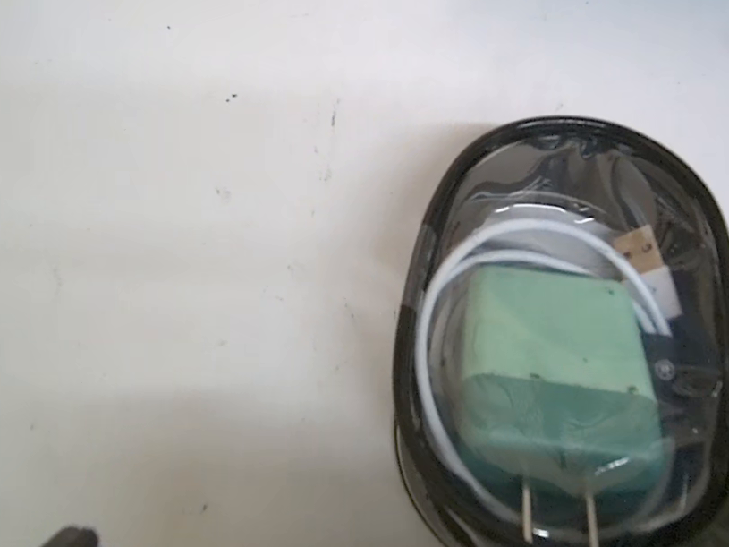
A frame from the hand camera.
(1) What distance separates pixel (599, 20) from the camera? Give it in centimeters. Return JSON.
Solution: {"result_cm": 22.1}
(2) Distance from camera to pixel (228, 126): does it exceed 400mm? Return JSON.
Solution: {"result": false}
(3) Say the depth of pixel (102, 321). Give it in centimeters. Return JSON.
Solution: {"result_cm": 17.3}
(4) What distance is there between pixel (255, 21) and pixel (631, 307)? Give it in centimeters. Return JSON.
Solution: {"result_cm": 17.0}
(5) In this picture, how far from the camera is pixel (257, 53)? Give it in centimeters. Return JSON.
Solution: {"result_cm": 21.9}
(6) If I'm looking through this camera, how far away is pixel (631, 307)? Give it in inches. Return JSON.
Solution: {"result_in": 5.3}
